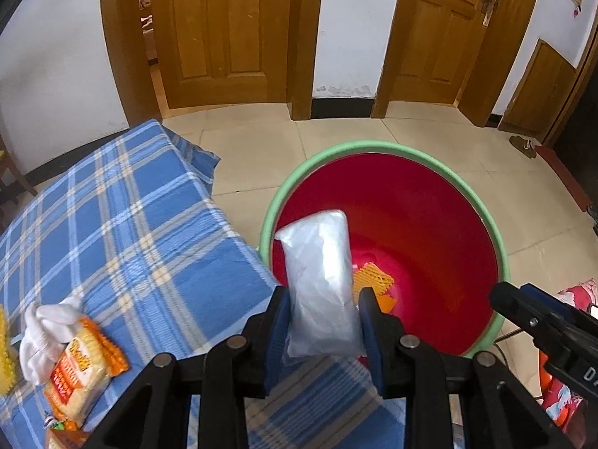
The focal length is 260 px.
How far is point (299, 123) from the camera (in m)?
1.248
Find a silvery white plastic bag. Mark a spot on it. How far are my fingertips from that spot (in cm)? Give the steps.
Where the fingertips would meet: at (327, 294), depth ~ 13.1 cm
Silvery white plastic bag: at (316, 243), depth ~ 11.5 cm
Ahead = object depth - fingertip depth = 11.5 - 13.1 = -1.6 cm
Right of the fingertips ~ -0.5 cm
Down from the fingertips ~ -2.8 cm
Distance = sqrt(ahead**2 + right**2 + down**2) = sqrt((-1.6)**2 + (-0.5)**2 + (-2.8)**2) = 3.3 cm
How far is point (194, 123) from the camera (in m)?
1.192
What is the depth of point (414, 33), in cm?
114.5
